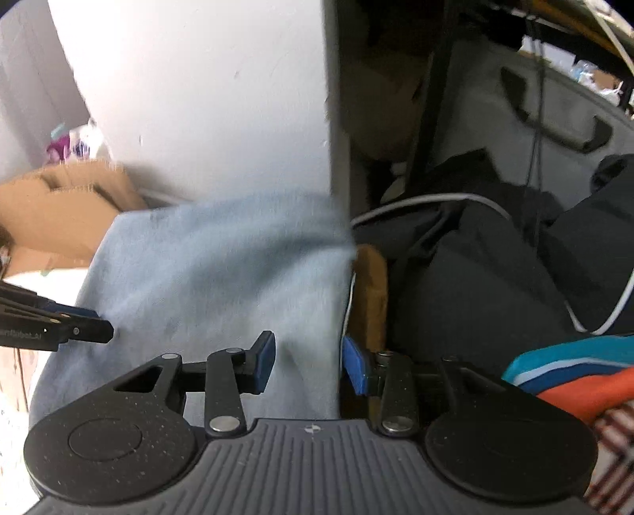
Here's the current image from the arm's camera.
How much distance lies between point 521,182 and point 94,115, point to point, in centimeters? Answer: Approximately 54.1 cm.
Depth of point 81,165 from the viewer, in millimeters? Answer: Approximately 280 mm.
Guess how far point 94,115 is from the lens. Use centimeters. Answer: Approximately 21.2 cm.
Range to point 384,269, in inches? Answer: Approximately 10.5 in.
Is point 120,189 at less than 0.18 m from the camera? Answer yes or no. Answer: No.
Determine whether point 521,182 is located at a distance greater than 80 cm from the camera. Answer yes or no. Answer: No.
